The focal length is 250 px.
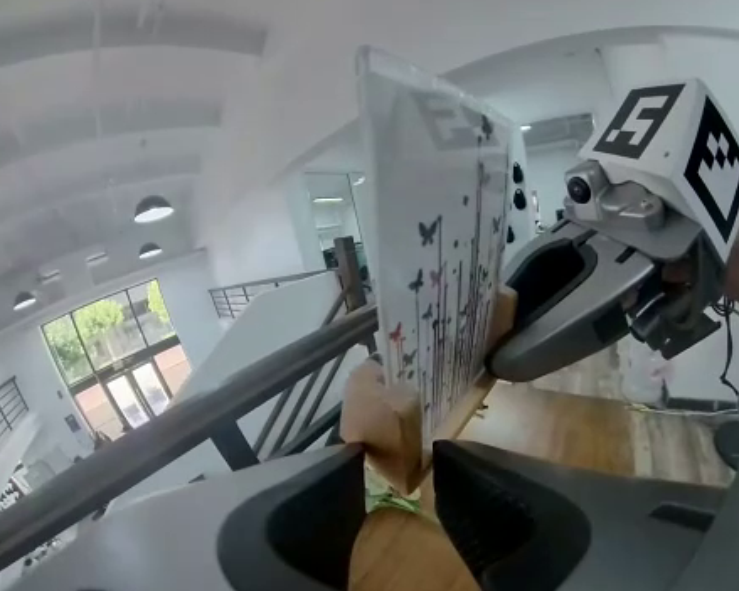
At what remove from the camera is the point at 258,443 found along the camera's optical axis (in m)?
1.808

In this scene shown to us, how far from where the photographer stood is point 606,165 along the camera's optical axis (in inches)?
4.08

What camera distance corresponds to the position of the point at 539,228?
19.120 feet

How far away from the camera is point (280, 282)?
3.773 metres

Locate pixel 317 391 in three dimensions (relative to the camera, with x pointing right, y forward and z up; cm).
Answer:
(-49.9, 227.0, -88.9)

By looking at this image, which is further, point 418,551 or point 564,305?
point 418,551

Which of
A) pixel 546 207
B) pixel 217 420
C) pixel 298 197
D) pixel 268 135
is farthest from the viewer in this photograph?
pixel 546 207

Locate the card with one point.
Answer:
(433, 270)

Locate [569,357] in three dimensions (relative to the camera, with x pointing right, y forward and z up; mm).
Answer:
(100, 103, -30)

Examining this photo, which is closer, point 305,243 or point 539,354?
point 539,354

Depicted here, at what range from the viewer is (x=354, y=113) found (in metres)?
1.839

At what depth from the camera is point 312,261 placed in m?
3.521

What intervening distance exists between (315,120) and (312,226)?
1551mm

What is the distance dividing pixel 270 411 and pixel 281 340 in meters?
0.608

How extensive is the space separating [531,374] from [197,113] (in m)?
4.778

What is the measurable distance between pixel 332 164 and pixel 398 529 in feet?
13.346

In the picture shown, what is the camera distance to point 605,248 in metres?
0.108

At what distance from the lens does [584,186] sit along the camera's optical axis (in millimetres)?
117
